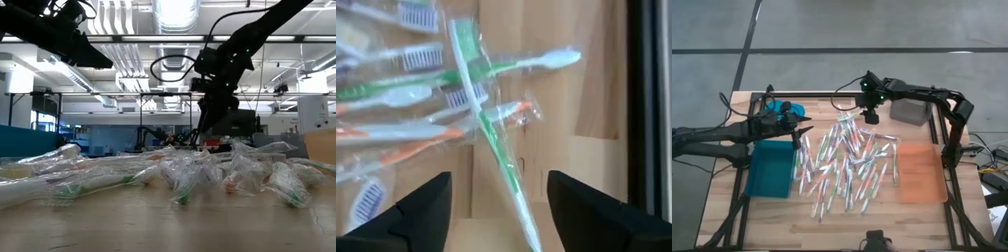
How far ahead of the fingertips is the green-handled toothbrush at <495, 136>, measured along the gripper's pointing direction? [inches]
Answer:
2.9 inches
